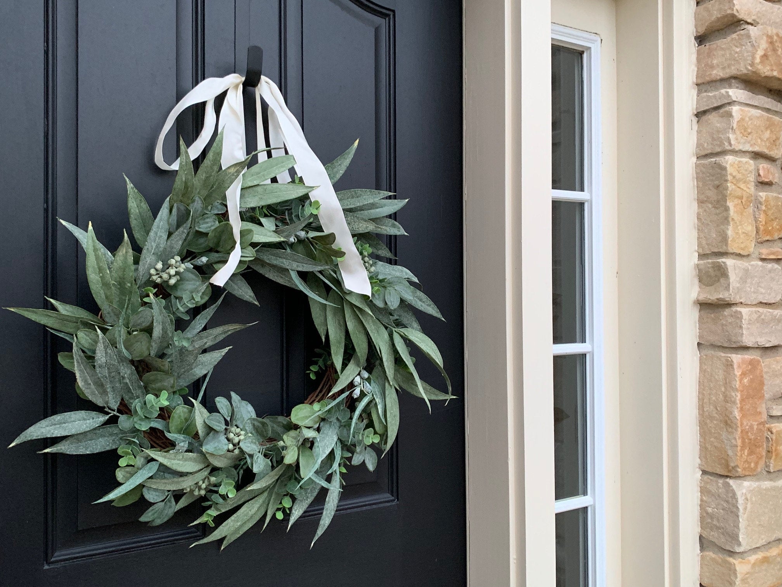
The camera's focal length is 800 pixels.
Find the real distance, not the image one, between the ribbon tail at x=320, y=191 and the tan stone block at x=732, y=414. In cm, please. -> around 82 centimetres
From the camera, how far is the window pane at x=569, y=425? In cm, please. -> around 147 centimetres
In this picture, how far from the camera is the greenery wreath at x=177, y=360? In cm, please. -> around 103 centimetres
Depth to the white ribbon, please. In cm, please. -> around 117 centimetres
Of the long green leaf at x=62, y=426 and the tan stone block at x=732, y=414, which is a longer way from the camera? -> the tan stone block
Find the distance between the white ribbon at x=278, y=141 and the window pane at x=569, y=425. In cm, please. -> around 74 centimetres
Distance of the long green leaf at x=62, y=426 relative to the greenery wreath at x=177, y=360? In cm, please. -> around 16 centimetres
